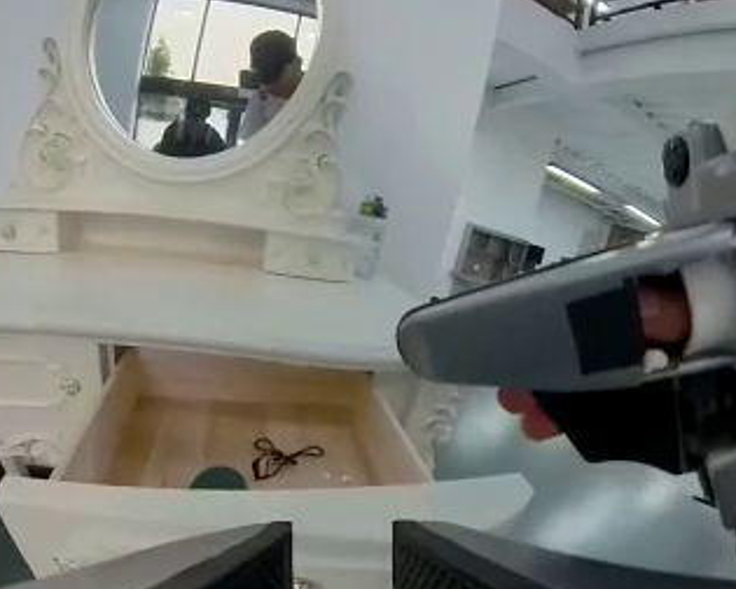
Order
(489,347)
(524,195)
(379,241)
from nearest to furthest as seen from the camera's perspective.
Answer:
(489,347)
(379,241)
(524,195)

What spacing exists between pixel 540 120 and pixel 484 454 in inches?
172.24

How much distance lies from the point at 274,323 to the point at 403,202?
0.516 m

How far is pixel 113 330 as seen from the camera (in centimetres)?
31.8

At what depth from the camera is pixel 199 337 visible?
13.55 inches

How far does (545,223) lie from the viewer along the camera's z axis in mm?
5397

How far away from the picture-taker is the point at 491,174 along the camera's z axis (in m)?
4.086

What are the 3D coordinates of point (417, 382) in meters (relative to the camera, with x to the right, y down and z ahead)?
(0.068, 0.118, 0.468)

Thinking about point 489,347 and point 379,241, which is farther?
point 379,241

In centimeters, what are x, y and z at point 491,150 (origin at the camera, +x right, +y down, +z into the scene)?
(143.7, -170.4, 400.5)

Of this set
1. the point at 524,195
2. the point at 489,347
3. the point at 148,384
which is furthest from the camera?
the point at 524,195

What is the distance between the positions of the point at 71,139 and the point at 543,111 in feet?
15.728

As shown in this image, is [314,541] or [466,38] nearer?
[314,541]

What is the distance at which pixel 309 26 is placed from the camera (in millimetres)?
654

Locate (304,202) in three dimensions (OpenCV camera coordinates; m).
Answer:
(-0.128, -0.192, 0.721)

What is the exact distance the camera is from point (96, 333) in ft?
1.022

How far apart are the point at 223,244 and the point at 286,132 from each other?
25.3 cm

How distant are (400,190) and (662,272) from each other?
2.555 ft

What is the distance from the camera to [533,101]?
3.264 meters

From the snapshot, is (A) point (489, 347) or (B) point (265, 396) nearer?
(A) point (489, 347)

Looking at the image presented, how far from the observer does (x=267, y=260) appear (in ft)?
2.068

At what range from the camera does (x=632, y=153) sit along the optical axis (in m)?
3.948

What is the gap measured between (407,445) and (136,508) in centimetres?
24.2
